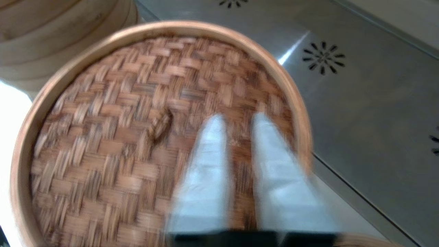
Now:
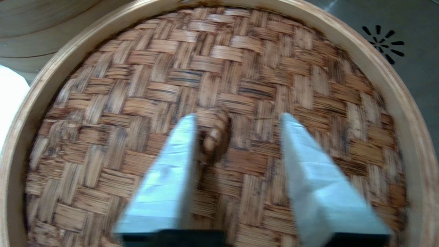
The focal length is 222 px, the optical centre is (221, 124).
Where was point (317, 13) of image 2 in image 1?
[242, 39]
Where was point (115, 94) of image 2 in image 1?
[95, 102]
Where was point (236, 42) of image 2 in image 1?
[182, 62]
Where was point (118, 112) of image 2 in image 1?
[96, 114]
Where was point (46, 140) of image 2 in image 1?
[45, 136]
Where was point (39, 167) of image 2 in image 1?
[40, 155]
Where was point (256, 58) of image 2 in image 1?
[195, 73]
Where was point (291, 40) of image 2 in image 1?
[223, 59]
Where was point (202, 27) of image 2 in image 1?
[159, 53]
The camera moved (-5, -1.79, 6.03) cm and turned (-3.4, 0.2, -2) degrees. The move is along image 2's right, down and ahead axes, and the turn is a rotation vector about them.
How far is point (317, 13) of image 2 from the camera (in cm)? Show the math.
Match in image 1: (242, 39)
Lens distortion: small
With the camera's turn undone = (242, 39) rotated by (3.4, -0.2, 2) degrees = (245, 24)
Parallax in x = 245 - 317 = -72 px
Pixels from centre = 245 - 221 = 24 px
Depth = (focal length × move right - pixels from centre × move ahead) / parallax = (222 × (-5) - 24 × 6.03) / (-72) = (-1110 - 144.72) / (-72) = -1254.72 / (-72) = 17.4 cm
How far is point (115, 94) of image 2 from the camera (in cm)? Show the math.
Match in image 1: (95, 102)
Lens distortion: small
With the camera's turn undone = (95, 102) rotated by (3.4, -0.2, 2) degrees = (94, 84)
Parallax in x = 94 - 115 = -21 px
Pixels from centre = 94 - 221 = -127 px
Depth = (focal length × move right - pixels from centre × move ahead) / parallax = (222 × (-5) - (-127) × 6.03) / (-21) = (-1110 - (-765.81)) / (-21) = -344.19 / (-21) = 16.4 cm
